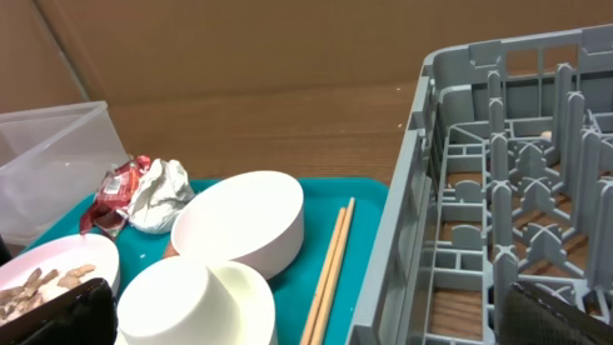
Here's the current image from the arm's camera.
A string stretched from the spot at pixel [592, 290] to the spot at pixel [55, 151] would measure 56 cm.
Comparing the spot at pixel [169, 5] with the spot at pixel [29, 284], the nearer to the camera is the spot at pixel [29, 284].
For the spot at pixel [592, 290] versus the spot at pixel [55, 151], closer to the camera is the spot at pixel [592, 290].
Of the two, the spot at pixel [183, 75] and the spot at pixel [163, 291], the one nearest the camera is the spot at pixel [163, 291].
